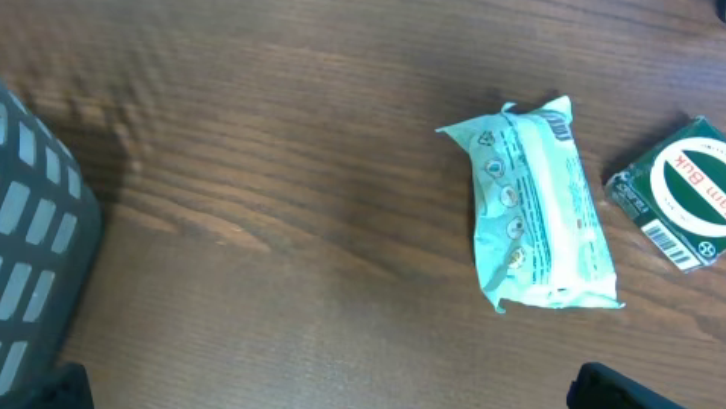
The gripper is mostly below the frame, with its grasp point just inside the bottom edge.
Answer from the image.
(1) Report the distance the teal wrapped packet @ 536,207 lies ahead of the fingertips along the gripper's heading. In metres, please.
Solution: About 0.162 m
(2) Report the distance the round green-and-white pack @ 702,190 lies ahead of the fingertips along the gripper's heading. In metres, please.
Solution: About 0.170 m
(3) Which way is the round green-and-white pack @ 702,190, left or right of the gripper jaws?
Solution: Right
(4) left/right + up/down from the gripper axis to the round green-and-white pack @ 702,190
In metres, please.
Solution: Right: 0.200 m, down: 0.029 m
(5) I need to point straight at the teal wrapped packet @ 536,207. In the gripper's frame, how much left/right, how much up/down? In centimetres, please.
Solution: Right: 10.9 cm, down: 3.5 cm
